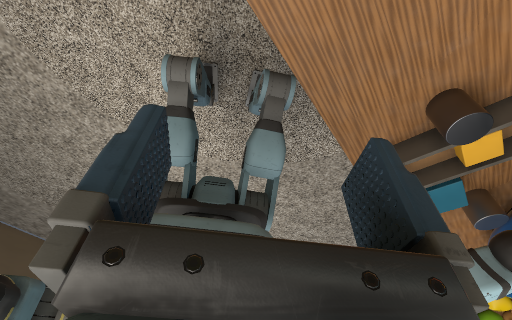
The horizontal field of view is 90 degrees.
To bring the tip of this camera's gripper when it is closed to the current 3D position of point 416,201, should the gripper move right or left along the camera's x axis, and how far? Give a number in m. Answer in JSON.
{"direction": "right", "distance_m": 0.054}

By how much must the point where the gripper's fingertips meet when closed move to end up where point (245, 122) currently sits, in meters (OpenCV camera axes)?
(-0.070, -0.231, 1.493)

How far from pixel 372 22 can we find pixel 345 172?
5.051ft

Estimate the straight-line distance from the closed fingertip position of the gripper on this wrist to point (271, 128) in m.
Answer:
0.774

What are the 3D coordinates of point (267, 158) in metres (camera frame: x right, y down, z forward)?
(0.039, -0.005, 0.870)

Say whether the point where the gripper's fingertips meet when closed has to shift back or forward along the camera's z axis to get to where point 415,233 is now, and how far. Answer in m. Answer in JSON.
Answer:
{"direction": "back", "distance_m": 0.045}

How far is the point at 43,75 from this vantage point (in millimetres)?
1437

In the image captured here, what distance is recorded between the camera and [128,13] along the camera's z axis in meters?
1.209

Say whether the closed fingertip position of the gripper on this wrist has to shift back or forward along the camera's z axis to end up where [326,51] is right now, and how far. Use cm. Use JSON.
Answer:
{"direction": "forward", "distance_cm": 39.0}

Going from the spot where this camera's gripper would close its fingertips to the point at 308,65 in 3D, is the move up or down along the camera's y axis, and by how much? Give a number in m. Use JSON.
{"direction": "up", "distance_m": 0.194}

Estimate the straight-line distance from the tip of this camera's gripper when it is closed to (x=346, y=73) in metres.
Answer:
0.496

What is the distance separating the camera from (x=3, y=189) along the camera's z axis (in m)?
2.159

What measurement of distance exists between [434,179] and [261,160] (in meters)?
0.493

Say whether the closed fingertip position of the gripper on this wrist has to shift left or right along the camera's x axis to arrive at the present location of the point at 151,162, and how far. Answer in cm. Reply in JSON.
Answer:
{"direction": "left", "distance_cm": 4.6}

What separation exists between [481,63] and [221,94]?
1180 millimetres

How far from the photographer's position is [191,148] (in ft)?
2.835

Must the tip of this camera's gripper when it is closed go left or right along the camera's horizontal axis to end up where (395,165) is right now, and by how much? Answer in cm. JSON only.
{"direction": "right", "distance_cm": 5.4}

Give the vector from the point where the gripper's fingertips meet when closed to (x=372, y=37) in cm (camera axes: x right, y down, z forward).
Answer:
(22.1, -23.3, 37.0)

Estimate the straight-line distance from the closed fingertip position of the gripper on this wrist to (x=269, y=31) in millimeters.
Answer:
441

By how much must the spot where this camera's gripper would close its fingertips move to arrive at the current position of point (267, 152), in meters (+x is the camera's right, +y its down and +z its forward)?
(0.034, -0.021, 0.738)
